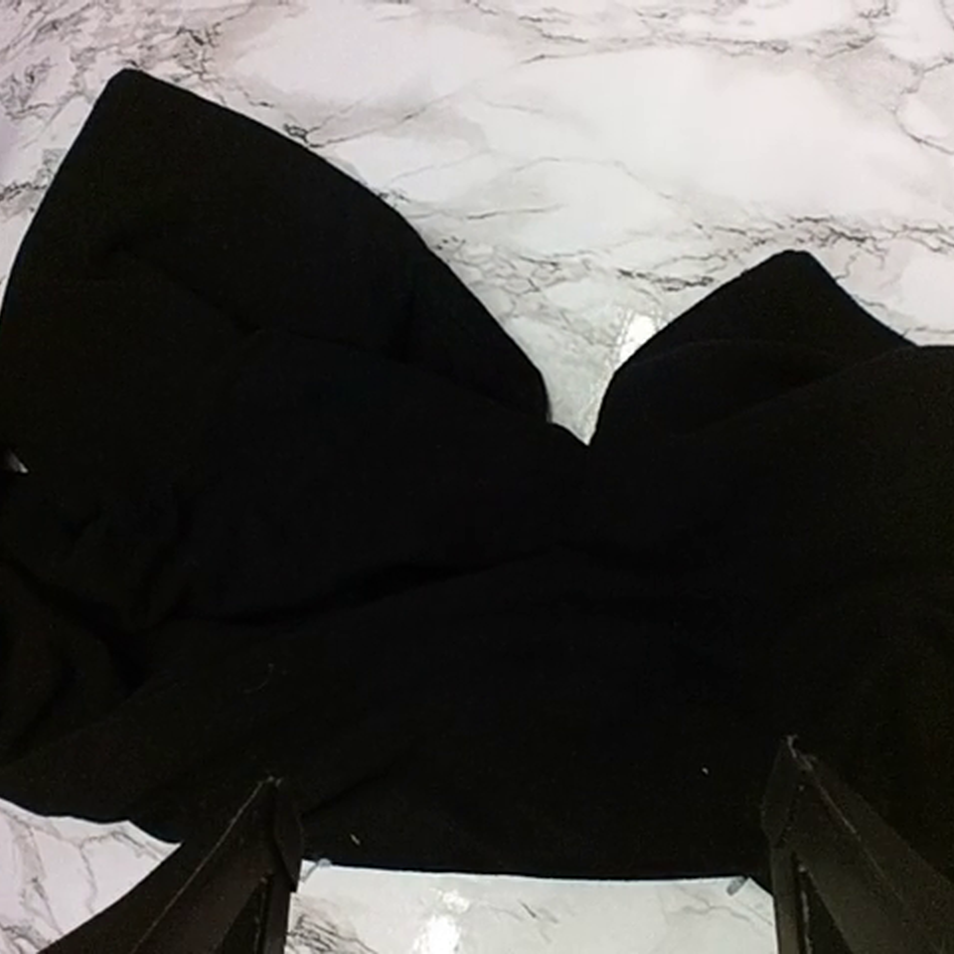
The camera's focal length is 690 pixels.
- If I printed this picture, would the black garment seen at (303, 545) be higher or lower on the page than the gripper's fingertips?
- higher
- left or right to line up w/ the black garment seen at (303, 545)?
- left
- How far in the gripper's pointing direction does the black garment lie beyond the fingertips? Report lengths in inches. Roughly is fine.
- roughly 4 inches
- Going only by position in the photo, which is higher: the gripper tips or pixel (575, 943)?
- the gripper tips
